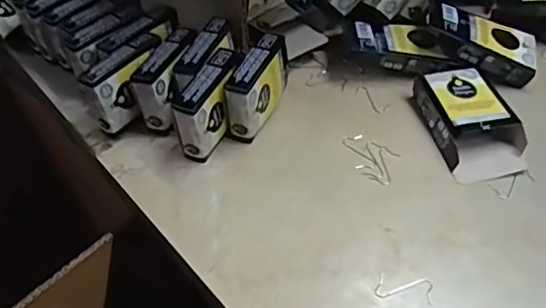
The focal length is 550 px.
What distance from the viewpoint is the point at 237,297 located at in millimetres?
349

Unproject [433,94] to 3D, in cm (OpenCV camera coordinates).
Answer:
(12.6, -4.6, 43.3)

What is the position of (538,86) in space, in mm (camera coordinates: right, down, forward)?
(223, -56, 464)

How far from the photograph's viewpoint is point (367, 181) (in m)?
0.407

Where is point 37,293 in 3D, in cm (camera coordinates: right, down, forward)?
(-17.1, 10.1, 40.0)

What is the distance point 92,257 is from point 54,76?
0.187 meters

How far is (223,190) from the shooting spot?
1.335 feet

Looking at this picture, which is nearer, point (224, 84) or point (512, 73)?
point (224, 84)

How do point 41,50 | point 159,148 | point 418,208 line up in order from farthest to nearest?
point 41,50 > point 159,148 > point 418,208

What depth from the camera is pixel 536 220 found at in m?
0.375

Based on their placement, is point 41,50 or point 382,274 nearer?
point 382,274

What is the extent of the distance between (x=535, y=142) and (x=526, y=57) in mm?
80

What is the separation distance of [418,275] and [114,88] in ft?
0.853

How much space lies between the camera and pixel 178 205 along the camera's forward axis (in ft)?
1.318

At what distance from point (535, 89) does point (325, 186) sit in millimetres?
204

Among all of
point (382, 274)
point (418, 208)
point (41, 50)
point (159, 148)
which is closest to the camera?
point (382, 274)

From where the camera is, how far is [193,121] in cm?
39.2

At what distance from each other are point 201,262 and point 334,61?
9.05 inches

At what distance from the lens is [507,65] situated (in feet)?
1.486

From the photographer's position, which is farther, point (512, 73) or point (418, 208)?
point (512, 73)

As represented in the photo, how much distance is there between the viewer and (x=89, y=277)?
1.409 ft

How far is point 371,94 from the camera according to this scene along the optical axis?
0.469m

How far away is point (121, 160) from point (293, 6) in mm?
184
